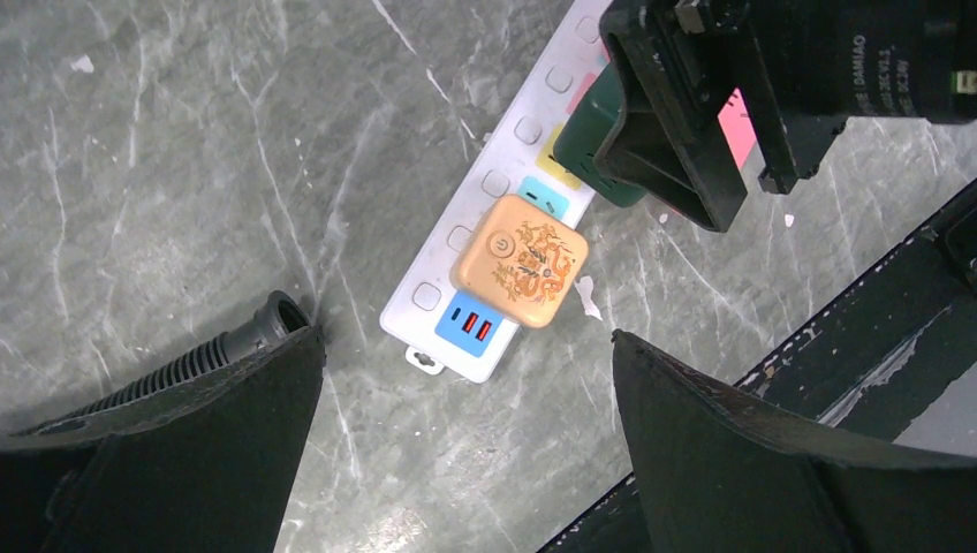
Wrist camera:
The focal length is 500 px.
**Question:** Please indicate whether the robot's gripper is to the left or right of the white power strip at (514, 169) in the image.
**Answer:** left

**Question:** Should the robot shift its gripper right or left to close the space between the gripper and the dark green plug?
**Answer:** right

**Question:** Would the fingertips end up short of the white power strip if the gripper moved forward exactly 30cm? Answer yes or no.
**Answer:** no

